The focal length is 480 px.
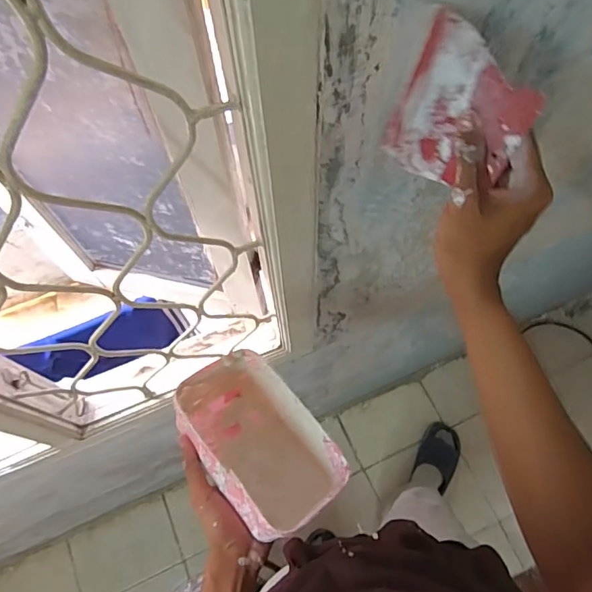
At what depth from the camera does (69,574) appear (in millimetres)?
1500

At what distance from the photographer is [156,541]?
1.511 metres

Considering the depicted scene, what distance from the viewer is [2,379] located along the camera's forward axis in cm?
66.2

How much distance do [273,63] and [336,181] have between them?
0.174m

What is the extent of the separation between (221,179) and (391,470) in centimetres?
125.8

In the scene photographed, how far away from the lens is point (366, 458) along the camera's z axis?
1574 millimetres

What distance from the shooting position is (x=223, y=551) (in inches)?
18.98

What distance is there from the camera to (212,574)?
47.5 cm

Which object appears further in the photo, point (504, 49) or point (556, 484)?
point (504, 49)

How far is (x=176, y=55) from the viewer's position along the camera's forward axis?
397 millimetres

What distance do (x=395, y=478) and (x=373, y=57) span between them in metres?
1.398

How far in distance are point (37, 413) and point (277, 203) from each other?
515 mm

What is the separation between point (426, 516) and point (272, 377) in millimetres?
462

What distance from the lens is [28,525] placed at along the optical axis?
120.1cm

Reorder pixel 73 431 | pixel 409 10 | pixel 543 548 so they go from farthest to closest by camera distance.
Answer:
pixel 73 431, pixel 543 548, pixel 409 10

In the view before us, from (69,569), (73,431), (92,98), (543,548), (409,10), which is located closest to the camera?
(409,10)

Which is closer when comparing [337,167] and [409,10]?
[409,10]

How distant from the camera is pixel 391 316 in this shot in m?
1.000

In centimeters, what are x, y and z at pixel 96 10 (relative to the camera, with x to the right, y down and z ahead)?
(-16.3, -23.4, 39.7)

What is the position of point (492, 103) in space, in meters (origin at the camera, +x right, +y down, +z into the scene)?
(0.139, -0.136, 0.337)

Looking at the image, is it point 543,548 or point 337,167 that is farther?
point 337,167

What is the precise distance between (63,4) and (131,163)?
0.209m

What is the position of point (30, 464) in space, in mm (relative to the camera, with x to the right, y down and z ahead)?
(-461, 293, 846)
